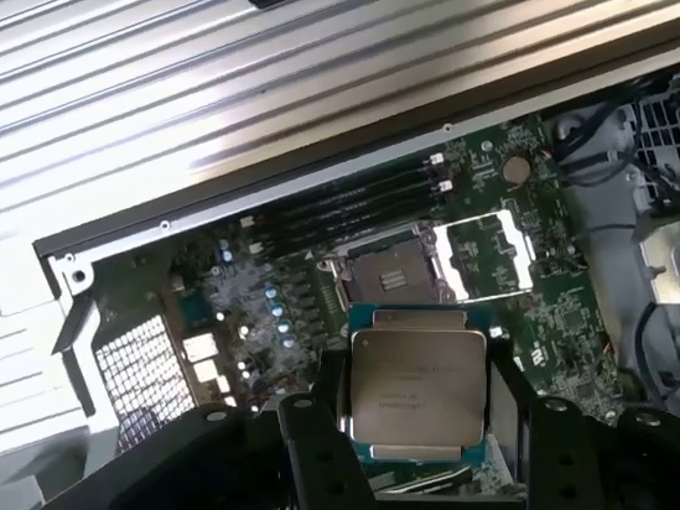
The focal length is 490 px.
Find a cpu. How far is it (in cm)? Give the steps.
Location: (416, 393)
Endpoints: (414, 308), (414, 461)
Size in the image = 461 - 308 = 153 px
Physical size ≈ 4.8 cm
Distance = focal length × physical size / size in the image = 490 × 4.8 / 153 = 15.4 cm
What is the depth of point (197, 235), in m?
0.379
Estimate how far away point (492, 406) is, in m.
0.148
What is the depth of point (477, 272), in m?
0.374
